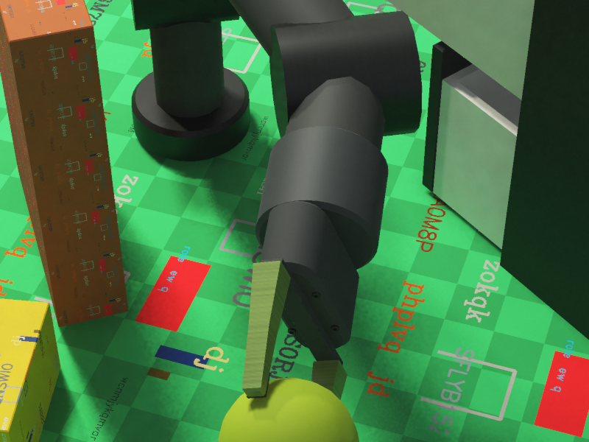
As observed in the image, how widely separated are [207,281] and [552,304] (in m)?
0.275

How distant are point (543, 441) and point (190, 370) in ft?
0.887

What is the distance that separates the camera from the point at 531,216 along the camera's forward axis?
3.811 ft

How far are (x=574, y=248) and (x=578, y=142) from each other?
0.322 ft

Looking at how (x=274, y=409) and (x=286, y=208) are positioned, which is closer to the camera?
(x=274, y=409)

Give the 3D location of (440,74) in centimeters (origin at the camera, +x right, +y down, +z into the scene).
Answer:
(11.5, -11.5, 119.1)

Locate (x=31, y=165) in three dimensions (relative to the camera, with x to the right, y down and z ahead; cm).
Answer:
(-18.5, -3.9, 106.1)

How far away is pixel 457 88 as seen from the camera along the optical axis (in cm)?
118.7

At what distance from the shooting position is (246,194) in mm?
1289

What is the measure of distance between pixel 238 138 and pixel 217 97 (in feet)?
0.138

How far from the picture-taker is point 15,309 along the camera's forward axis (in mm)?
1097

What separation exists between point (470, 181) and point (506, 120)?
0.083 m

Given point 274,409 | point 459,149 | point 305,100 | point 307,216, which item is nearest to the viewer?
point 274,409

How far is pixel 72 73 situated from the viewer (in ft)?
3.335

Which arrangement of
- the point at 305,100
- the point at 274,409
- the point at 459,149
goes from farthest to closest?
the point at 459,149
the point at 305,100
the point at 274,409

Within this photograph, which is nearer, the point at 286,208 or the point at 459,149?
the point at 286,208

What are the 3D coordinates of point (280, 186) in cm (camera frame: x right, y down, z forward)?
(-0.8, -2.0, 89.0)

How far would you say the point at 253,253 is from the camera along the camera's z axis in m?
1.240

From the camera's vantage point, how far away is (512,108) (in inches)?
49.99

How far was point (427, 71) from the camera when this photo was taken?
1.406 m

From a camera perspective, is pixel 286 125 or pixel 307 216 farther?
pixel 286 125

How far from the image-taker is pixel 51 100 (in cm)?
102.7

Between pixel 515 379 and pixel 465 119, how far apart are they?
20.9 centimetres
